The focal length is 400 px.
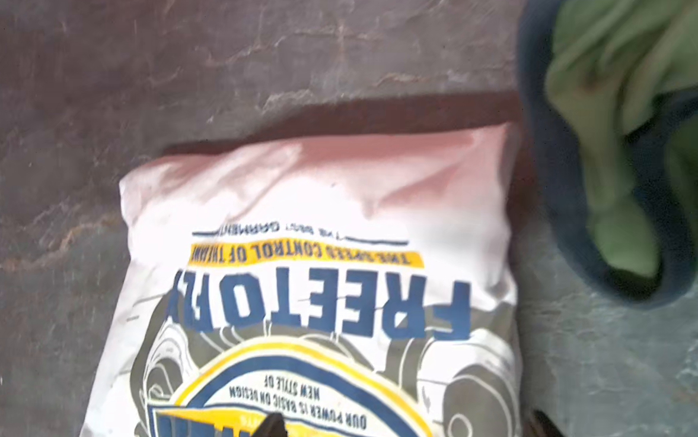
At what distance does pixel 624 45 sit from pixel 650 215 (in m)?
0.075

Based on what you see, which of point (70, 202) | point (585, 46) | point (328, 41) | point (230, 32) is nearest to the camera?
point (585, 46)

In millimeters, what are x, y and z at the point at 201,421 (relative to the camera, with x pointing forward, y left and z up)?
(233, 78, -104)

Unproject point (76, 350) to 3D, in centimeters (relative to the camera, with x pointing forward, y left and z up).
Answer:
(34.1, 20.7, -9.6)

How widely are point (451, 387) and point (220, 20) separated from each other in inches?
11.12

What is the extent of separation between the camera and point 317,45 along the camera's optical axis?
262 millimetres

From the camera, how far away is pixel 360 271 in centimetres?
19.1

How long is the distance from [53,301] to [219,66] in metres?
0.230

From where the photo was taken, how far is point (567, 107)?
11.8cm

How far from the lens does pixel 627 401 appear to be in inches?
6.31

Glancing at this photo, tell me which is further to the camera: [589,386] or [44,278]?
[44,278]

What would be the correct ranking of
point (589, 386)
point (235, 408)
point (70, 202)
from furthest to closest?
1. point (70, 202)
2. point (235, 408)
3. point (589, 386)

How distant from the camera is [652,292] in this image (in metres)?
0.155

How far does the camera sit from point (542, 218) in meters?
0.188

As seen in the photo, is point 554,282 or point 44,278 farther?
point 44,278

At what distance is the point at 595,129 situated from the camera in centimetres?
11.2

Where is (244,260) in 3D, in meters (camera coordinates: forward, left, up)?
(0.223, 0.054, -0.021)

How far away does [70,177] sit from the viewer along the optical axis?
1.219ft

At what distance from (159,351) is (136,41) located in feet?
0.785

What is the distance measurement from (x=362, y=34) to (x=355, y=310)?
15.7 cm

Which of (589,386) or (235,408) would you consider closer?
(589,386)

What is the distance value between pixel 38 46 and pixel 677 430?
22.05 inches

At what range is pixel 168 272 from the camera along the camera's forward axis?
26.2 cm
